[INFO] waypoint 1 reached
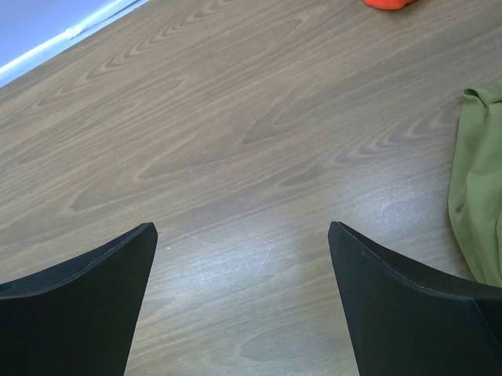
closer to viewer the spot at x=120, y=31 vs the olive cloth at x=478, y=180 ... The olive cloth at x=478, y=180.
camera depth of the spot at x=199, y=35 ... 14.6 inches.
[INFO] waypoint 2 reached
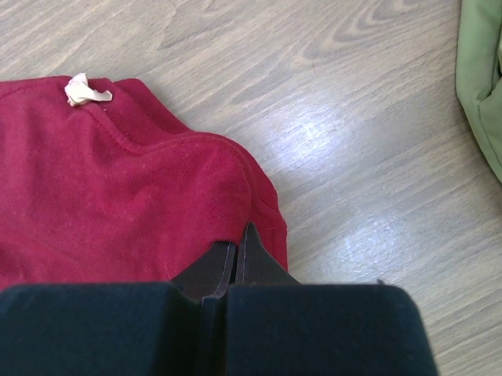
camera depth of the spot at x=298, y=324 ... 1.2 inches.
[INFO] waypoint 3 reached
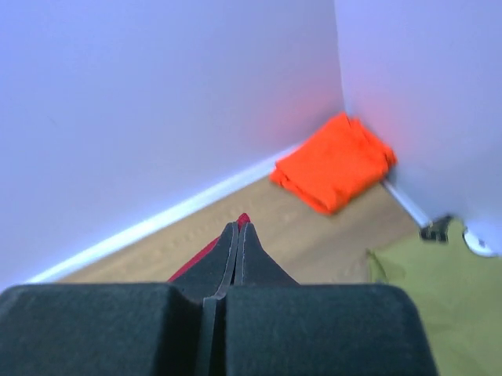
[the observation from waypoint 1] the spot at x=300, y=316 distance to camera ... 11.1 inches.
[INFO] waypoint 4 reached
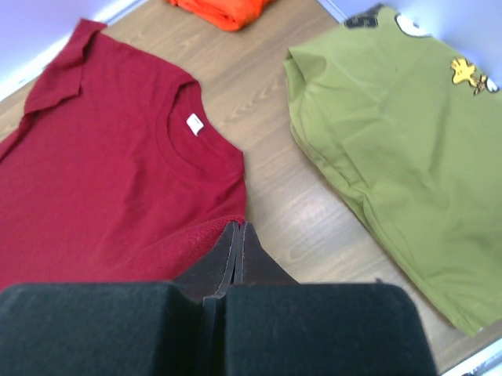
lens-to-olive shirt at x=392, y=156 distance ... 13.4 inches.
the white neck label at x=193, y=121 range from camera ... 18.1 inches.
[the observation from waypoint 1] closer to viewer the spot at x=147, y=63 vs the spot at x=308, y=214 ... The spot at x=308, y=214.
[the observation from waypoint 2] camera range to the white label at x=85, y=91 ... 7.4 inches.
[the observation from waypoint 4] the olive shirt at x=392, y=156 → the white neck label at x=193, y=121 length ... 11.0 inches.
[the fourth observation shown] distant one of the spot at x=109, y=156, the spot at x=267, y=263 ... The spot at x=109, y=156.
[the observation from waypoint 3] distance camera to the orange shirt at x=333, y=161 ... 26.2 inches.
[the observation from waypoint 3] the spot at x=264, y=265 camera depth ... 3.6 inches.
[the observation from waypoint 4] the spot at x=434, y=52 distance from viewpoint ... 14.1 inches.
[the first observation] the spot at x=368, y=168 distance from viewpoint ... 11.2 inches.
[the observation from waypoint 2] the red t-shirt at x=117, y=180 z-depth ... 7.3 inches.
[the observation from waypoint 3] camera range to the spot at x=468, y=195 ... 18.4 inches.
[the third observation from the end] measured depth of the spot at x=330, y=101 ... 8.1 inches.
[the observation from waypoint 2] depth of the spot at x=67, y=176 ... 7.7 inches.
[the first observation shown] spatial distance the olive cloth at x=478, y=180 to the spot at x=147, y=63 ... 14.8 inches.
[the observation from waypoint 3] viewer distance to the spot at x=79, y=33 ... 17.8 inches.
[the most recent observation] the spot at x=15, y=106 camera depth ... 21.4 inches.
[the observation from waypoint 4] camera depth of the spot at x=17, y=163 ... 20.0 inches.
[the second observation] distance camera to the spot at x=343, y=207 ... 8.2 inches.
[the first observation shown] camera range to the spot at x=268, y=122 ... 12.7 inches.
